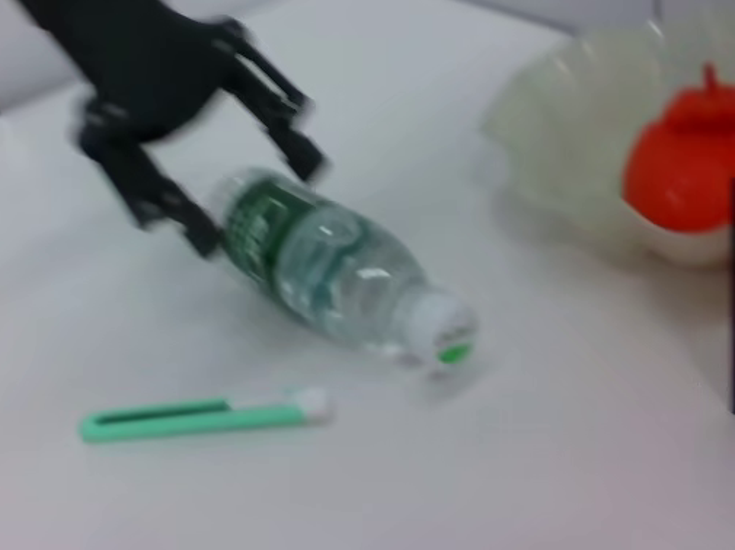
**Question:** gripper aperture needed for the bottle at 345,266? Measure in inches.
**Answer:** 2.5 inches

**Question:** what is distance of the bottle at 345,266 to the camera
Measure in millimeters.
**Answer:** 423 millimeters

